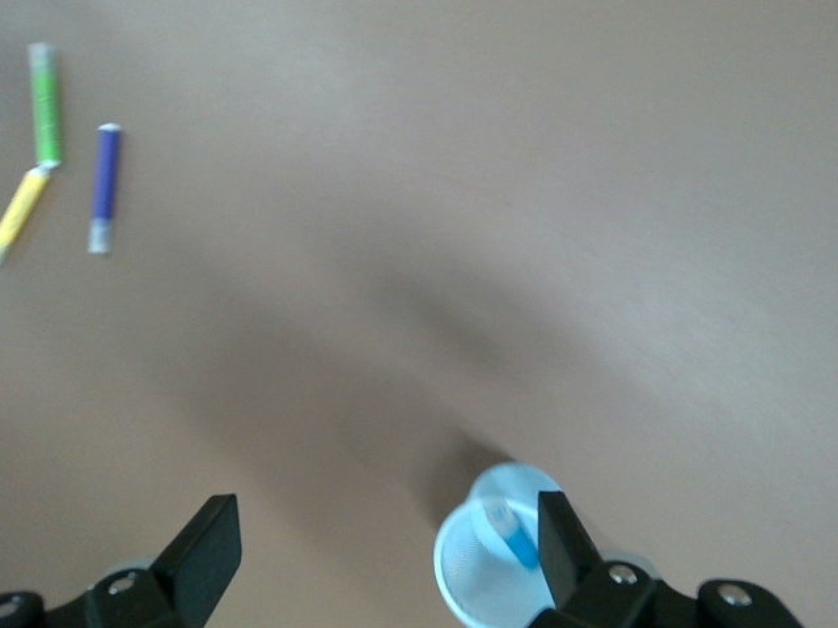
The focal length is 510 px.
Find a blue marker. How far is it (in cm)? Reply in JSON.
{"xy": [109, 131], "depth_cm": 51.5}
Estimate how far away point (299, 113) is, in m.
0.46
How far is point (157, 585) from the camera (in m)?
0.10
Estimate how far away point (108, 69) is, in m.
0.53
